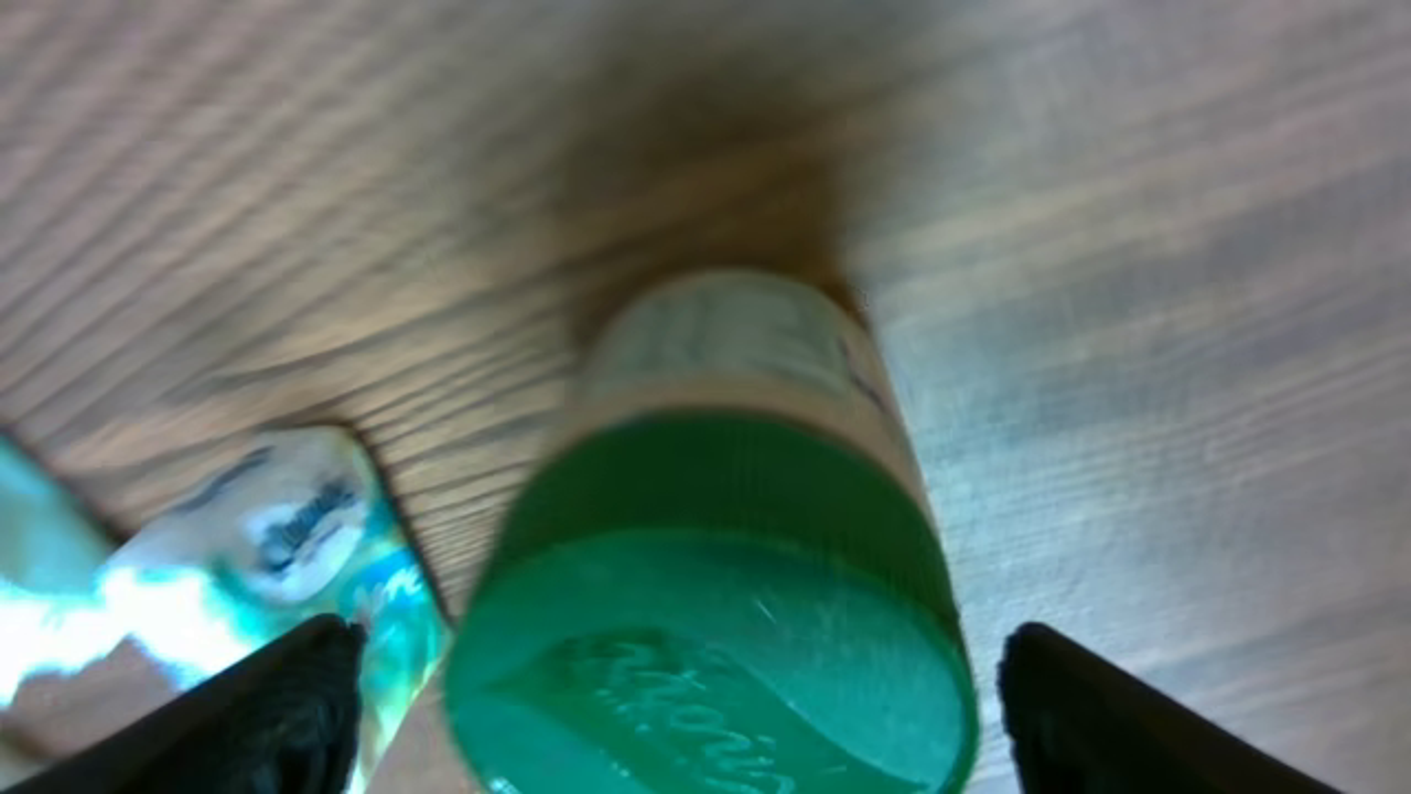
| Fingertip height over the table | 7.4cm |
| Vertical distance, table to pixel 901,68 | 0.0cm |
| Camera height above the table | 14.1cm |
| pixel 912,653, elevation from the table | 8.4cm |
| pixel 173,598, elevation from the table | 5.3cm |
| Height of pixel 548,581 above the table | 8.2cm |
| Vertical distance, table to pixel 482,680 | 8.5cm |
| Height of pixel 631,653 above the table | 8.5cm |
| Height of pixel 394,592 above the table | 1.6cm |
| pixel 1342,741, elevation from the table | 0.0cm |
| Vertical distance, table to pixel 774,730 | 8.6cm |
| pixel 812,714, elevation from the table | 8.6cm |
